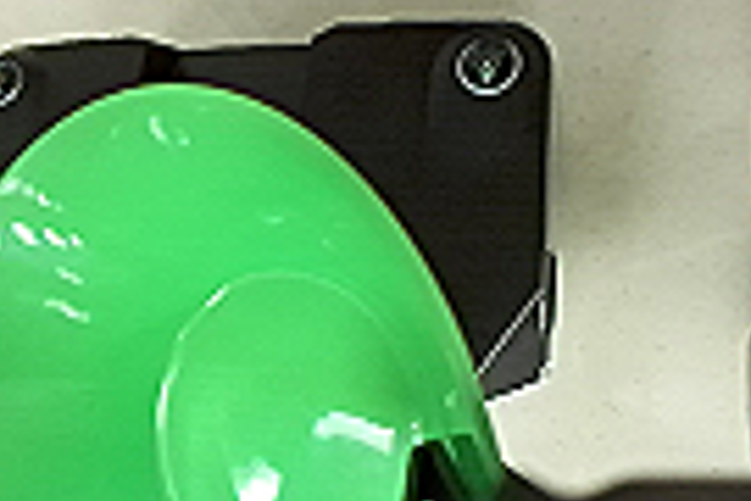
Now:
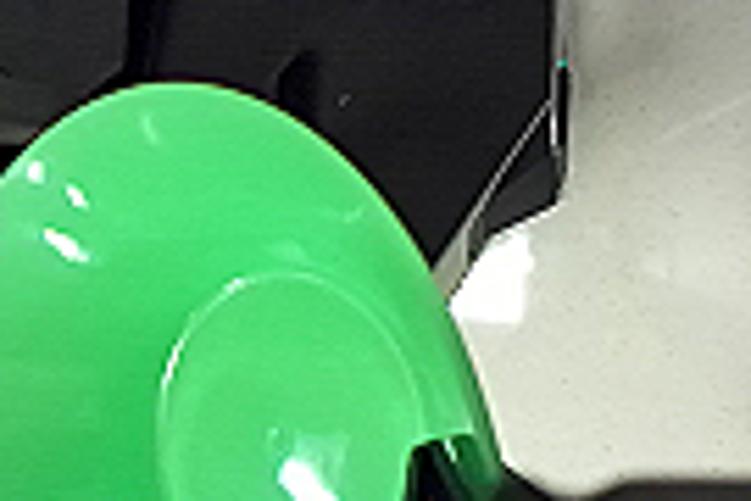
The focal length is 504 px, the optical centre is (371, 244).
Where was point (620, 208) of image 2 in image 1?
[605, 340]
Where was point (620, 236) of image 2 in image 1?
[606, 368]
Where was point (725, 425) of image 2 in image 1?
out of view
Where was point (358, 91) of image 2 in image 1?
hidden
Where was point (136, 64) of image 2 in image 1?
hidden
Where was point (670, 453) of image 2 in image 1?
out of view
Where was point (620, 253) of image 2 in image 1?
[606, 386]
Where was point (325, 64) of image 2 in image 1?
hidden
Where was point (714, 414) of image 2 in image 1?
out of view
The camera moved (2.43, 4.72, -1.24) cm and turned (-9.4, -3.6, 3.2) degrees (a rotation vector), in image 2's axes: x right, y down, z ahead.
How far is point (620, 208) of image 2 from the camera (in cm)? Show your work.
Same point in image 1: (605, 340)
Lens distortion: small
Corrected for the turn = (605, 340) rotated by (9.4, 3.6, -3.2) degrees = (643, 244)
Shift in y = 244 - 208 = 36 px
Pixels from centre = 244 - 244 = 0 px
Depth = (focal length * move down - pixels from centre * move ahead) / shift = (504 * 4.72 - 0 * (-1.24)) / 36 = (2378.88 - 0) / 36 = 2378.88 / 36 = 66.1 cm
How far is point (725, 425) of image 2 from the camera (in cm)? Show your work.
Same point in image 1: out of view, so can't triangulate
Depth ≈ 64.1 cm
